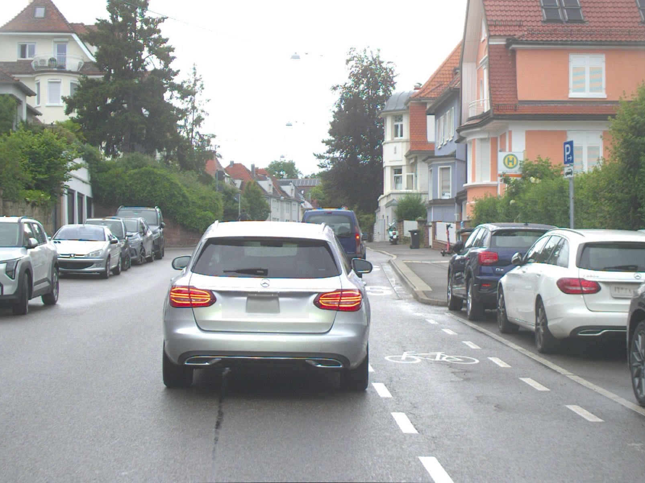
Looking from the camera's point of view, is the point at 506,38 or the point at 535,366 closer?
the point at 535,366

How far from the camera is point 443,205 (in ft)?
238

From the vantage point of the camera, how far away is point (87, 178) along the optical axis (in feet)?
199

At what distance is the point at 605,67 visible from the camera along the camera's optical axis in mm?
55058

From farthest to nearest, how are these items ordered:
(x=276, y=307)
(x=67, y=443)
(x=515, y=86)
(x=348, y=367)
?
1. (x=515, y=86)
2. (x=276, y=307)
3. (x=348, y=367)
4. (x=67, y=443)

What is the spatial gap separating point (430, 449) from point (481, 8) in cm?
5371

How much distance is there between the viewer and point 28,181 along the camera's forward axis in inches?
1798

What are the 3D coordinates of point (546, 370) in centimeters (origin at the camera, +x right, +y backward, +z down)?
(230, -1426, 132)

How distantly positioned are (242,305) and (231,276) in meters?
0.31

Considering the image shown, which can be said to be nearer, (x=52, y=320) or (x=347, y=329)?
(x=347, y=329)

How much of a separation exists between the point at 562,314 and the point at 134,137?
208 feet

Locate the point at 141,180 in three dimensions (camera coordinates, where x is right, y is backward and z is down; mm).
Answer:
(-8688, -66278, -2931)

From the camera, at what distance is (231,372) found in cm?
1129

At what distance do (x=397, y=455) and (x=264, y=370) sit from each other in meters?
2.14

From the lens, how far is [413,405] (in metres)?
11.3

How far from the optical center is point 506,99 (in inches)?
2163

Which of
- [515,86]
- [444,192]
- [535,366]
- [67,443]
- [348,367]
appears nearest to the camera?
[67,443]

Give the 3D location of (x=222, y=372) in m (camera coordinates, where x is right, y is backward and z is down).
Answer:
(-0.80, -11.00, 1.04)

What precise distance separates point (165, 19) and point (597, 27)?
26637mm

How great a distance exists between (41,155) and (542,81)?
1985 centimetres

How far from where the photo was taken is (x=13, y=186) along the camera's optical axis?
4492 centimetres

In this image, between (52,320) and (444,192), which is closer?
(52,320)

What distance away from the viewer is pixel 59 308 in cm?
2338
